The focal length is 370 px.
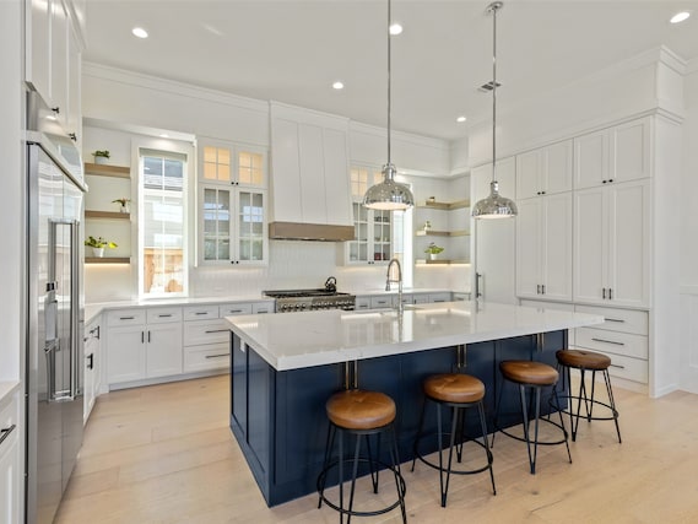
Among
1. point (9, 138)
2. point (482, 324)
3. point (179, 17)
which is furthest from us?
point (179, 17)

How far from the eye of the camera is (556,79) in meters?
4.24

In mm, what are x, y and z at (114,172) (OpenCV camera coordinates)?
(-2587, -986, 4035)

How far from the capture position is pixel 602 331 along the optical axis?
4.12 meters

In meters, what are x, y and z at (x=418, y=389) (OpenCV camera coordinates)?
(0.46, 0.85, 2.50)

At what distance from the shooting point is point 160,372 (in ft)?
12.8

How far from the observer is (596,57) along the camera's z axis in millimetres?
3802

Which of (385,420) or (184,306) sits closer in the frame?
(385,420)

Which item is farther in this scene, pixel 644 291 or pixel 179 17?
pixel 644 291

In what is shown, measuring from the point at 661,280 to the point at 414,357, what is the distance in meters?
3.00

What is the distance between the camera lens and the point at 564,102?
4425 mm

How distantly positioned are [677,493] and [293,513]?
2180 millimetres

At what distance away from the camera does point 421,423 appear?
2426mm

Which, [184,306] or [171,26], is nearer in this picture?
[171,26]

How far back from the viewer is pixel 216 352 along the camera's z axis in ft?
13.7

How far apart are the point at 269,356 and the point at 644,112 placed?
4261 mm

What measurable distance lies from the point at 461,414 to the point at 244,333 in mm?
1575

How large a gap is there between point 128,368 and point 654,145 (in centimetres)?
563

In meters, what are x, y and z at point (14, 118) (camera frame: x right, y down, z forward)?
(-1.32, -0.57, 1.43)

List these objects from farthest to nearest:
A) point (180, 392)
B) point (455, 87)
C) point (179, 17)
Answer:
point (455, 87)
point (180, 392)
point (179, 17)

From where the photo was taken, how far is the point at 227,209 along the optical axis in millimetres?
4582

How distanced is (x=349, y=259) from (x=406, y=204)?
290 cm

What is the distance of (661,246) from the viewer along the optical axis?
12.5 ft
